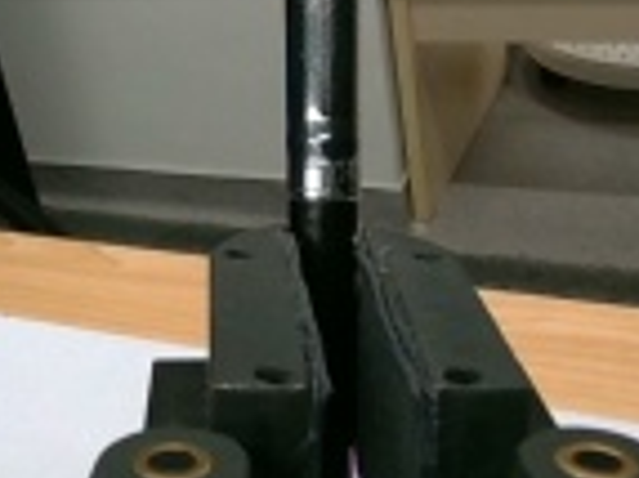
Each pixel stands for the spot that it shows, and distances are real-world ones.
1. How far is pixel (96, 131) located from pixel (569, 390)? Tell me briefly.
Approximately 4.7 feet.
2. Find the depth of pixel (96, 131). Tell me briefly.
Approximately 5.7 feet.
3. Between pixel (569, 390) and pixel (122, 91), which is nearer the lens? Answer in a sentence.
Pixel (569, 390) is in front.
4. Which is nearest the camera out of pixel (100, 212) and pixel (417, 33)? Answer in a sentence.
Pixel (417, 33) sits closer.
